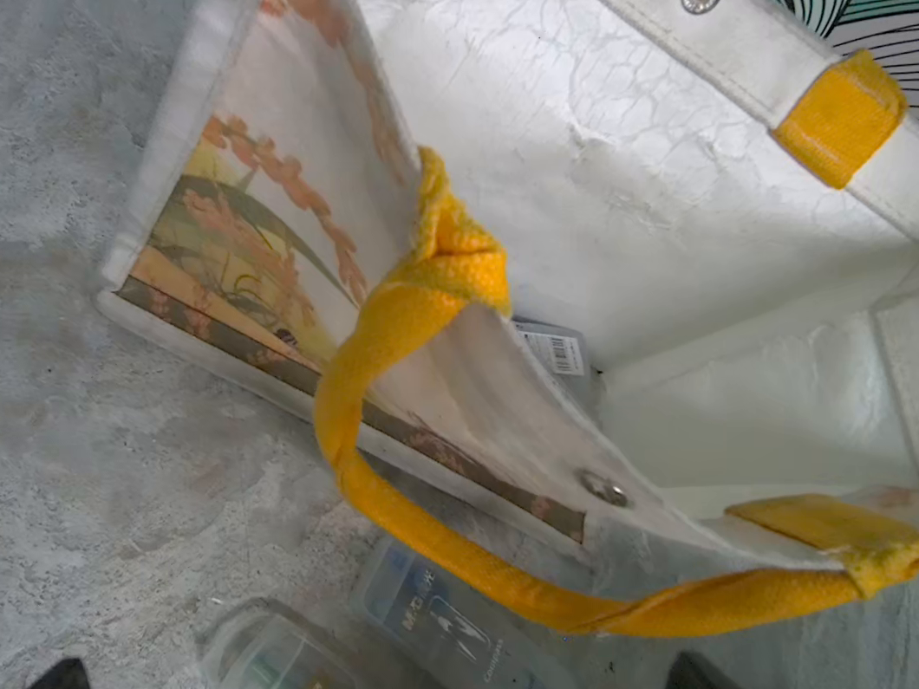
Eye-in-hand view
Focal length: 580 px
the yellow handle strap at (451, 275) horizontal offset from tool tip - 1.4 cm to the right
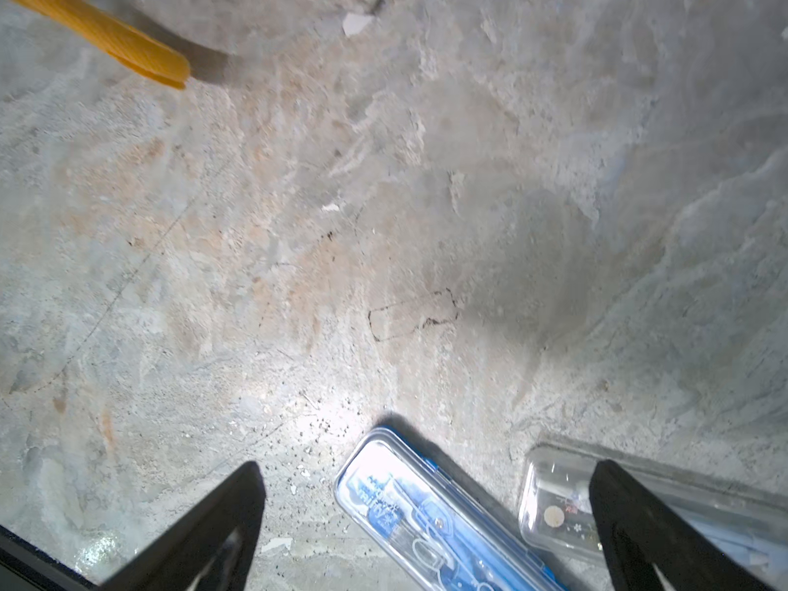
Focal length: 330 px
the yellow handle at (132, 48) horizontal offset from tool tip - 17.2 cm to the left
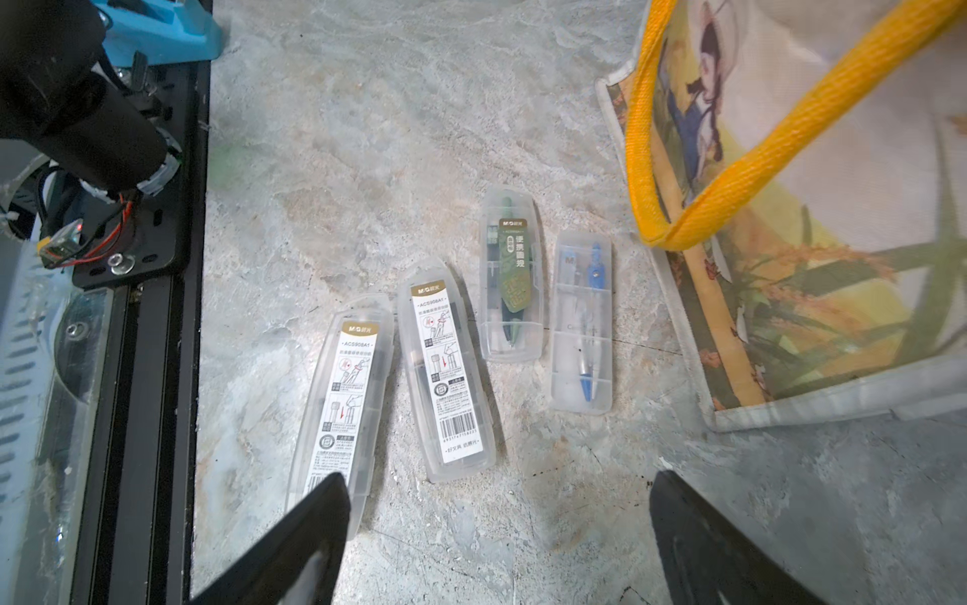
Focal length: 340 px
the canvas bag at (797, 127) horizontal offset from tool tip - 10.3 cm to the right
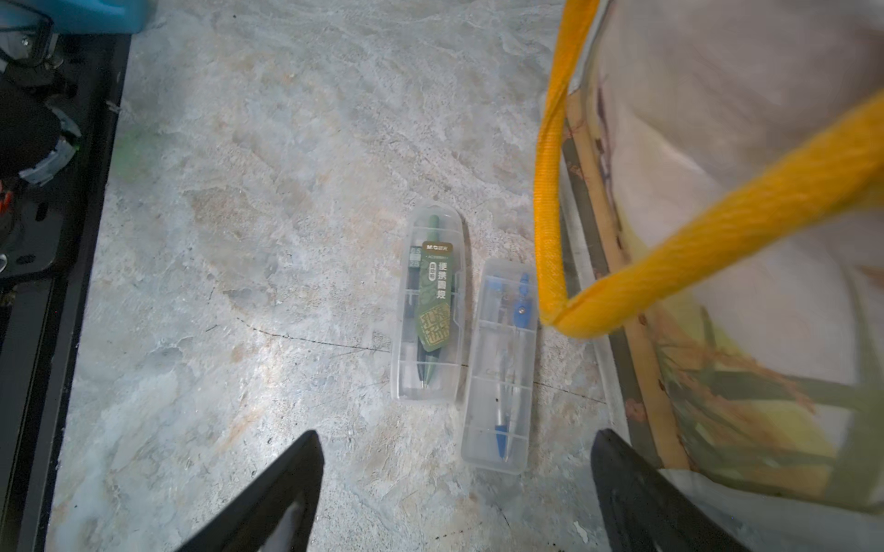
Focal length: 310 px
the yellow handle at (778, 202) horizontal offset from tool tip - 6.6 cm to the right
